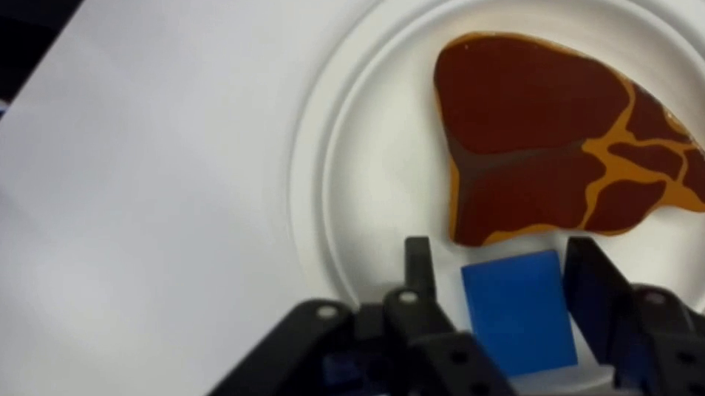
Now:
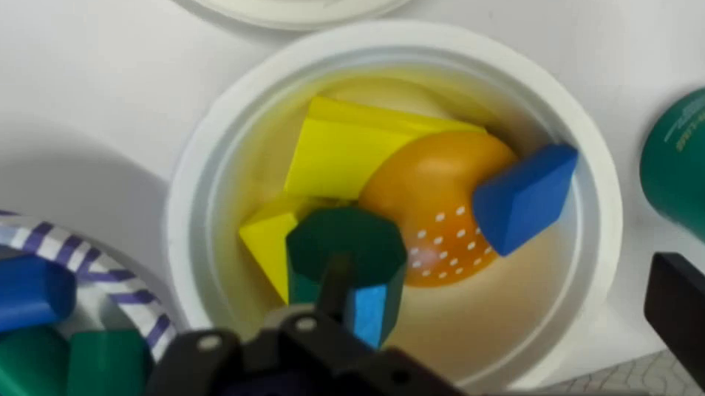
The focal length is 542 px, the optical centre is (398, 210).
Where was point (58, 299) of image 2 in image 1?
out of view
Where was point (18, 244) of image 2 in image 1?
out of view
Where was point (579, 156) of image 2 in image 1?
out of view
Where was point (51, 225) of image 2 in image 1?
out of view
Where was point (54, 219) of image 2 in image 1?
out of view
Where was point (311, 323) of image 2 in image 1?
on the gripper
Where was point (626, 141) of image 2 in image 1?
out of view
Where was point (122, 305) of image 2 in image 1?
out of view
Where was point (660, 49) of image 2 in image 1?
out of view
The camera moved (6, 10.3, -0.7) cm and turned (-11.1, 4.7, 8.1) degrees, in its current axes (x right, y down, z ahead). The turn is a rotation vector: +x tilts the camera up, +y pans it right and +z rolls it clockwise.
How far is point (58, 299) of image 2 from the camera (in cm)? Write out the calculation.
Match in image 1: out of view, so can't triangulate
Depth: about 22.0 cm
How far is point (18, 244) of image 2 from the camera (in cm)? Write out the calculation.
Match in image 1: out of view, so can't triangulate
Depth: about 19.7 cm
